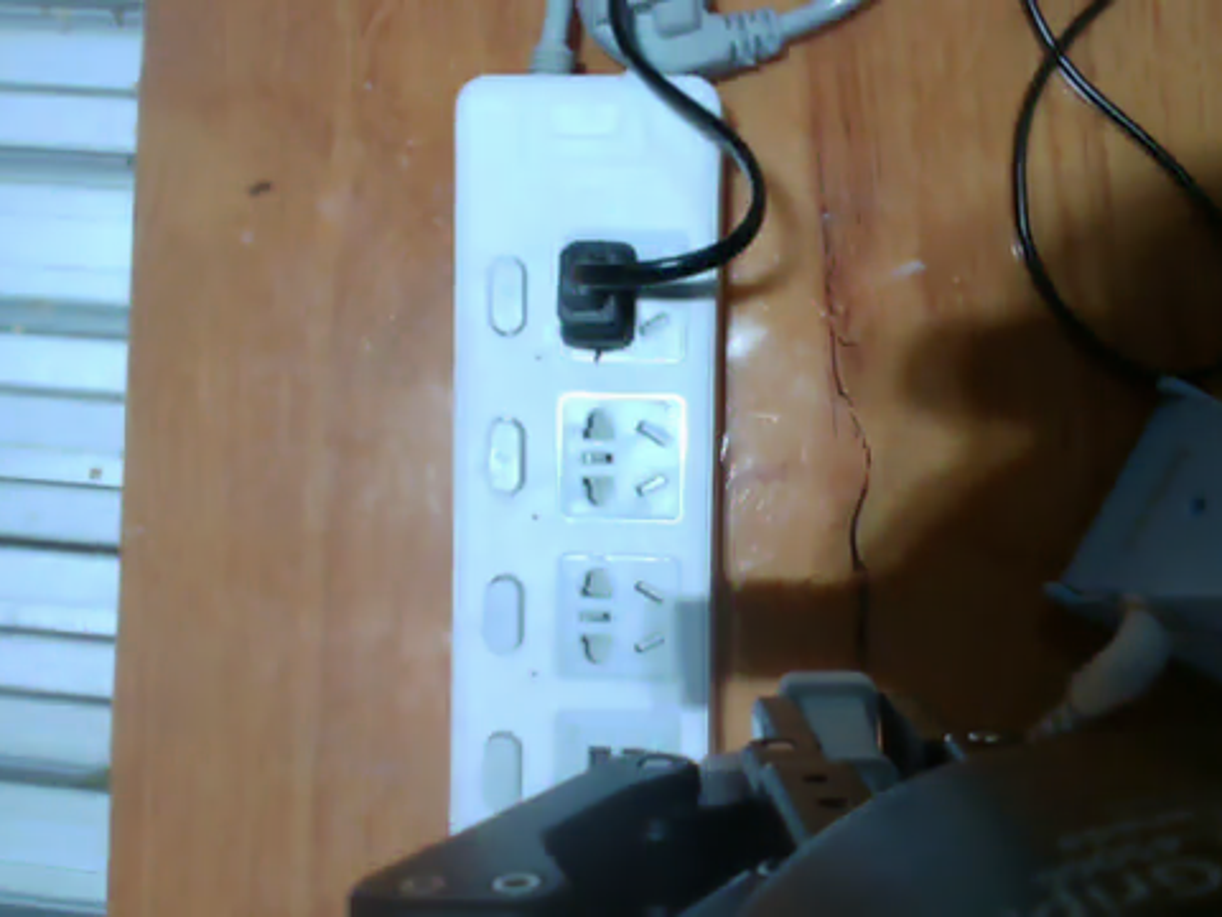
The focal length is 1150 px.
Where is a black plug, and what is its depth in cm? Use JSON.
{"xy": [594, 309], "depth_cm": 27.6}
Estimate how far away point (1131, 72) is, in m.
0.316
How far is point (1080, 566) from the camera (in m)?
0.311
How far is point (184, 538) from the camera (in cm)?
34.7
